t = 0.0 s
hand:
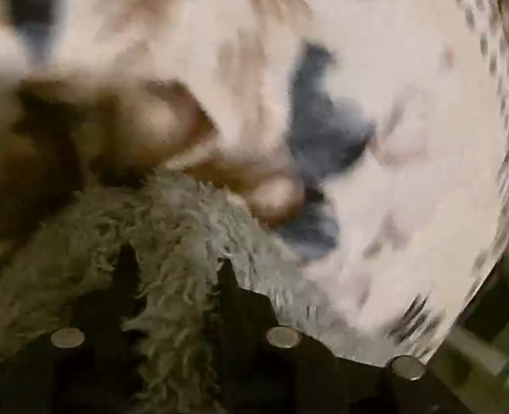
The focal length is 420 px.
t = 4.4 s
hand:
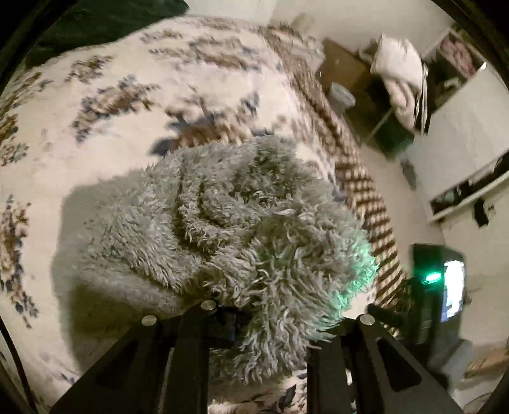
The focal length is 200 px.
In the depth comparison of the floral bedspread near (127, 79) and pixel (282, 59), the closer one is the floral bedspread near (127, 79).
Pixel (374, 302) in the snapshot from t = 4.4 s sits 13.1 in from the camera.
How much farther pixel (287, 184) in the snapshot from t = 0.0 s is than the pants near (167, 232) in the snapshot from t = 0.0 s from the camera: 1.6 in.
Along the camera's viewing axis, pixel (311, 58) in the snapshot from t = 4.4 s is 42.1 in out.
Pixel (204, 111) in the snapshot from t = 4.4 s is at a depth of 14.3 in.
